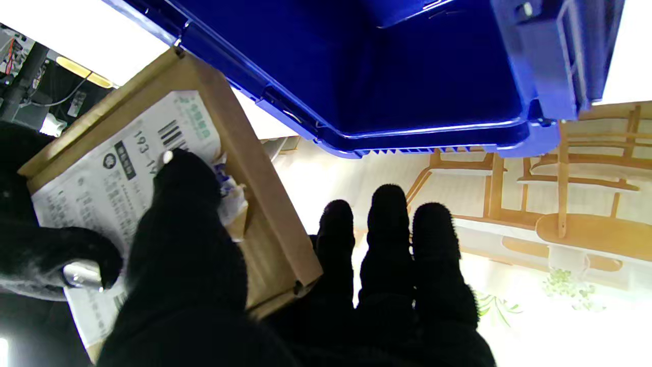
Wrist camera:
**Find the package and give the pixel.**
(254, 204)

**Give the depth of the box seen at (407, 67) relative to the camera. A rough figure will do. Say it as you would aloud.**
twenty-seven centimetres

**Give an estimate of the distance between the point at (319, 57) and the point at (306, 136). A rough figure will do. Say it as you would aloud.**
seven centimetres

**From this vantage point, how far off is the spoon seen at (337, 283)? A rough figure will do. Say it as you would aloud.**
not in frame

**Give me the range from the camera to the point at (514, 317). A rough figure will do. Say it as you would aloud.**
forty-two centimetres

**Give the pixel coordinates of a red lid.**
no red lid in view

